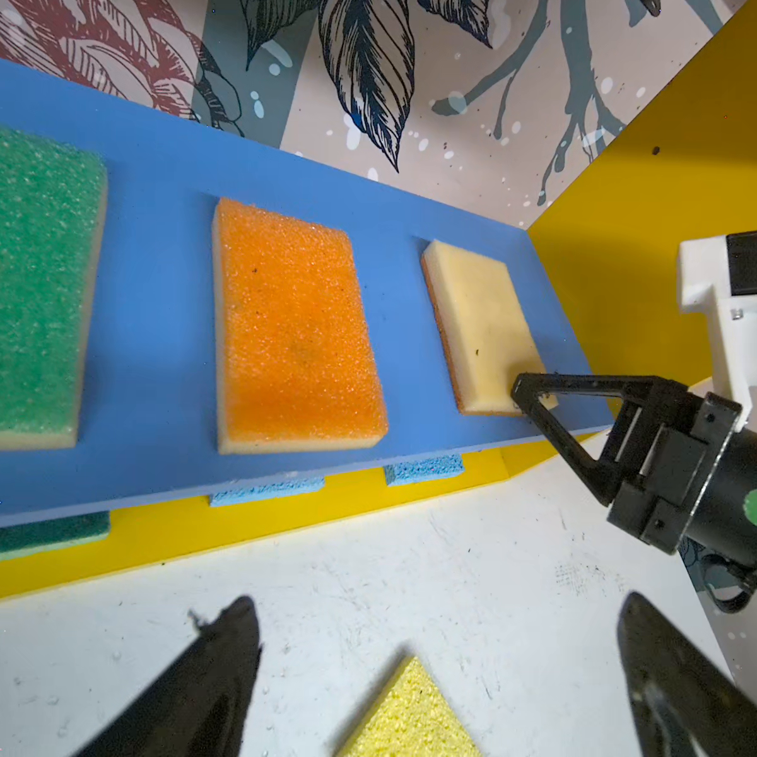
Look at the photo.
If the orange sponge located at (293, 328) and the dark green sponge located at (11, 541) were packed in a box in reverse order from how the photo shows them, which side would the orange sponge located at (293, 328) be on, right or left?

left

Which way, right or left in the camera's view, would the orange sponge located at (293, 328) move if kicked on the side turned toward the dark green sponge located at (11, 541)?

right

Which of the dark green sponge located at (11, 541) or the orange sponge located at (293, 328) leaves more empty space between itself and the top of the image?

the dark green sponge

